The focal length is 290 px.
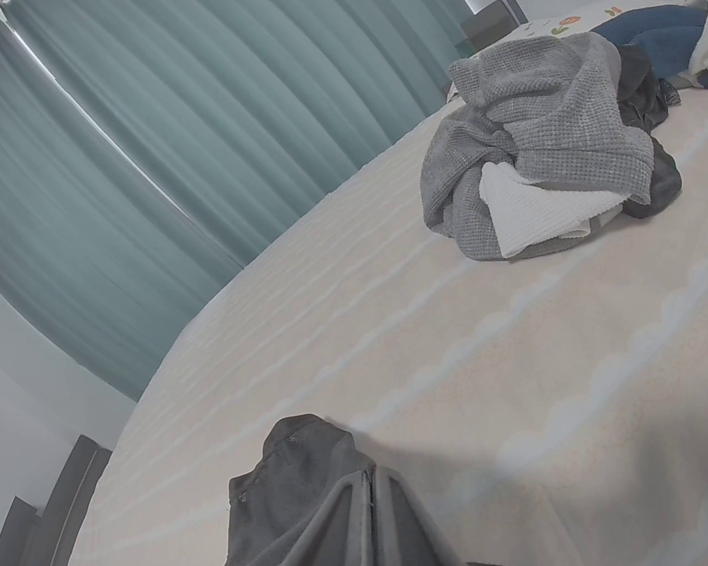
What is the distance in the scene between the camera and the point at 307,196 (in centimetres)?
141.0

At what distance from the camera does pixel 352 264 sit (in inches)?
15.93

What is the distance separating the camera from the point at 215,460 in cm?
27.0

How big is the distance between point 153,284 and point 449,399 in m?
1.850

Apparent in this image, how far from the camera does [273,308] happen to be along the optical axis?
1.670 ft

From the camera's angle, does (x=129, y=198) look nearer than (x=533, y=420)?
No

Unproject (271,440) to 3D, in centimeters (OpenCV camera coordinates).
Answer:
(-7.0, 13.0, 21.5)

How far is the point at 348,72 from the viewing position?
1168mm

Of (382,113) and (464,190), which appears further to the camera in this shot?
(382,113)

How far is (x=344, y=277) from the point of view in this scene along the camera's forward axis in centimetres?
39.1

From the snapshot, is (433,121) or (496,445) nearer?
(496,445)

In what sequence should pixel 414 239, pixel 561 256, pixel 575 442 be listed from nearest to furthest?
pixel 575 442, pixel 561 256, pixel 414 239

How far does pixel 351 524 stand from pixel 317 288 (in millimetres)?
383

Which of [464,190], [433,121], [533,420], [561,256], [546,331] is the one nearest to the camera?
[533,420]

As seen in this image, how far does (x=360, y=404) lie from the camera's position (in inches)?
7.90

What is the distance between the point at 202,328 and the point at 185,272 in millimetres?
757

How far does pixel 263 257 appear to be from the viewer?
107.0 centimetres

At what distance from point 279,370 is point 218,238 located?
133.7 cm

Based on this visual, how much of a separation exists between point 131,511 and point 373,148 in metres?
1.506

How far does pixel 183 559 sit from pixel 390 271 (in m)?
0.375

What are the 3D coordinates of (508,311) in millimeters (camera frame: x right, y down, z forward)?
(101, 17, 174)

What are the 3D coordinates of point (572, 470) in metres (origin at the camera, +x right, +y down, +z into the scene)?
(0.093, 0.076, 0.087)

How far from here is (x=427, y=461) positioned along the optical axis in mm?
135
